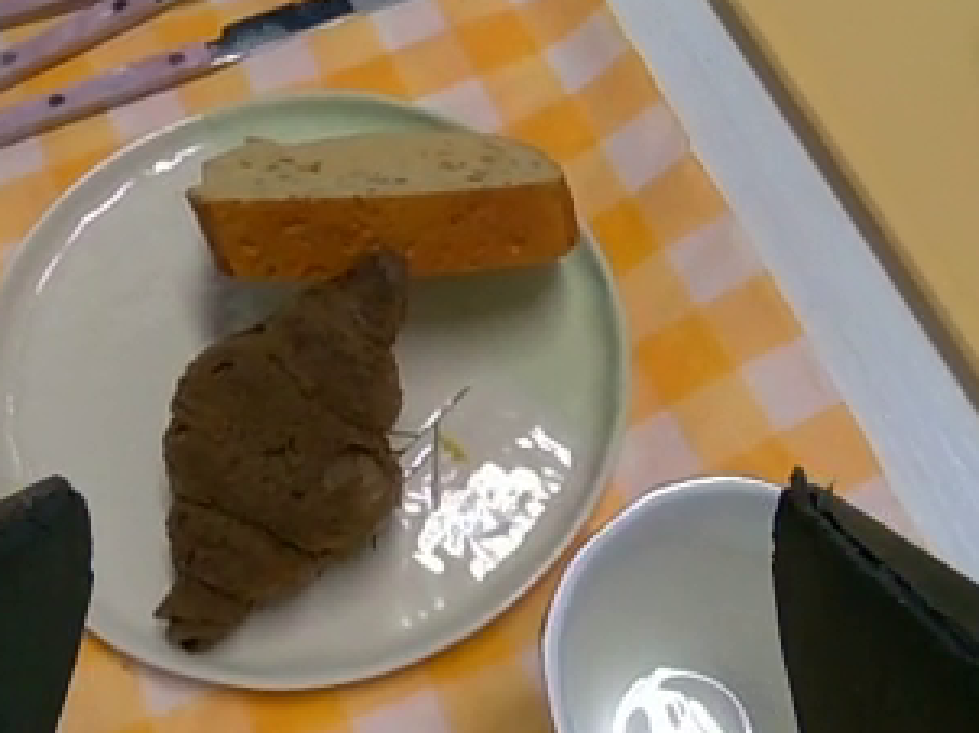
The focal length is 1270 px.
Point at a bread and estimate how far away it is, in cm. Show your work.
Position in the image: (442, 199)
Opposite edges: (193, 208), (569, 199)
Size in the image = √((569 - 193)² + (208 - 199)²) = 376 px
Real size ≈ 11.0 cm
Distance from the camera = focal length × real size / size in the image = 1270 × 11.0 / 376 = 37.2 cm
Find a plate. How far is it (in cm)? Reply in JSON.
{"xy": [111, 296], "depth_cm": 42.8}
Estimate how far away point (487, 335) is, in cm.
41.8
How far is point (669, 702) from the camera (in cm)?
35.6
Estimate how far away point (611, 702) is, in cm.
35.5
